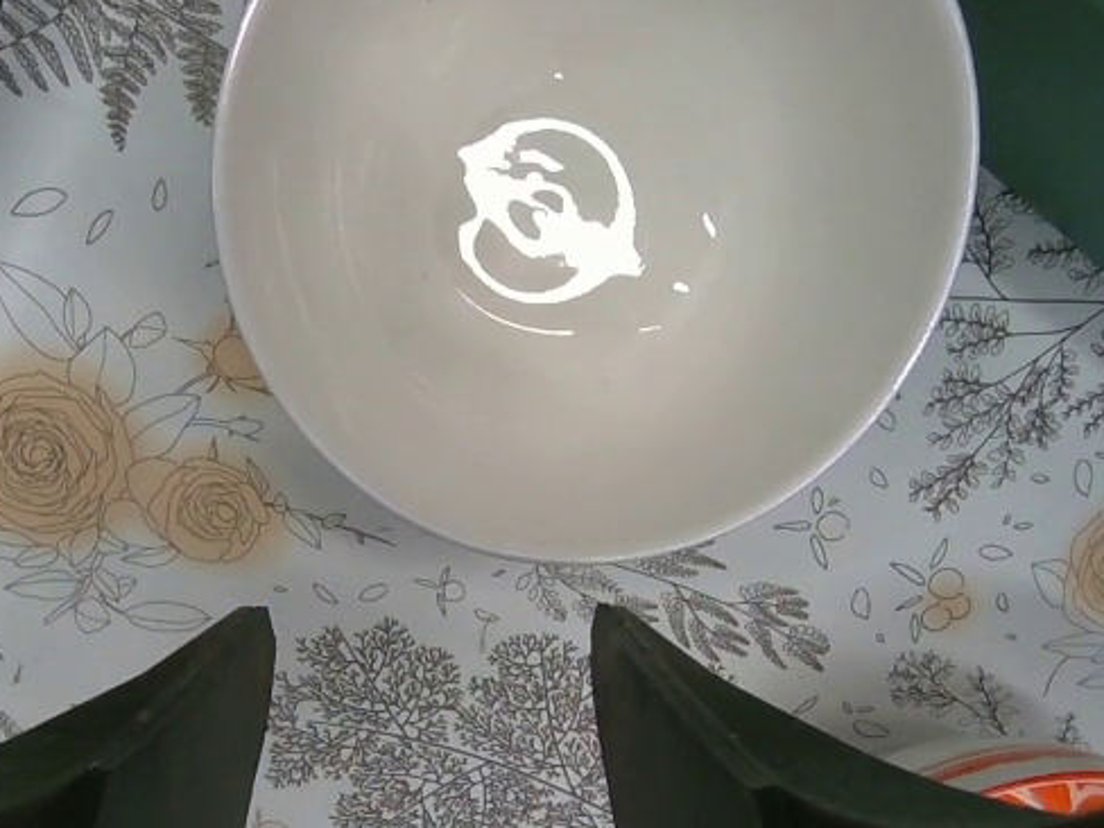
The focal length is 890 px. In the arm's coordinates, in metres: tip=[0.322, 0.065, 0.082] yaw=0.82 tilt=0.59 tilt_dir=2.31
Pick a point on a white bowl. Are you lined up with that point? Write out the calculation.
White bowl: pixel (596, 240)
Where the gripper would land: (417, 508)
Offset right in the image: about 0.035 m
Offset up in the image: about 0.062 m
Image right, in the arm's axes = (cos(yaw), sin(yaw)) = (cos(0.82), sin(0.82)) = (0.682, 0.731)
Image up, in the arm's axes = (-sin(yaw), cos(yaw)) = (-0.731, 0.682)
Move = offset right * image right + offset up * image up = 0.035 * (0.682, 0.731) + 0.062 * (-0.731, 0.682) = (-0.021, 0.068) m
Goal = tip + move = (0.322, 0.065) + (-0.021, 0.068) = (0.301, 0.133) m
Length of the move = sqrt((-0.021)^2 + 0.068^2) = 0.071 m
Lined up (within 0.02 m)? 0.071 >= 0.02, so no
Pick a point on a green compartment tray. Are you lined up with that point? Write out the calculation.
Green compartment tray: pixel (1062, 28)
Where the gripper would land: (417, 508)
Offset right in the image: about 0.092 m
Offset up in the image: about 0.091 m
Image right, in the arm's axes = (cos(yaw), sin(yaw)) = (cos(0.82), sin(0.82)) = (0.682, 0.731)
Image up, in the arm's axes = (-sin(yaw), cos(yaw)) = (-0.731, 0.682)
Move = offset right * image right + offset up * image up = 0.092 * (0.682, 0.731) + 0.091 * (-0.731, 0.682) = (-0.004, 0.129) m
Goal = tip + move = (0.322, 0.065) + (-0.004, 0.129) = (0.318, 0.194) m
Length of the move = sqrt((-0.004)^2 + 0.129^2) = 0.129 m
Lined up (within 0.02 m)? 0.129 >= 0.02, so no
